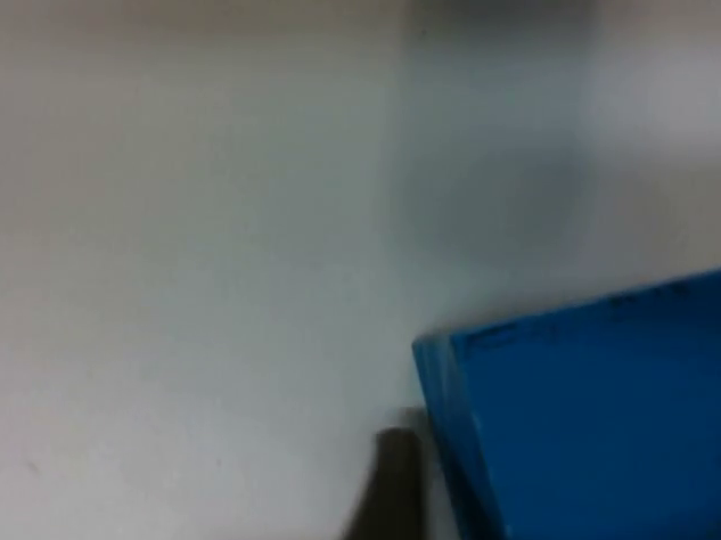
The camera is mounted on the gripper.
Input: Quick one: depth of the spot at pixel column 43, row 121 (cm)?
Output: Looks like 17.0 centimeters.
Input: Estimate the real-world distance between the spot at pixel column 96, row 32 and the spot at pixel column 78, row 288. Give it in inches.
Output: Looks like 2.5 inches.
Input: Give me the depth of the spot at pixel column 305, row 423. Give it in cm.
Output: 16.5 centimeters or so.
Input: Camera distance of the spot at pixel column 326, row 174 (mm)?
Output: It's about 173 millimeters away.
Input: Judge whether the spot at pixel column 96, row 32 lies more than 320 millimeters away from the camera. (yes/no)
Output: no
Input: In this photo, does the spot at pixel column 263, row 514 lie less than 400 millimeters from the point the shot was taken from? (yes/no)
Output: yes
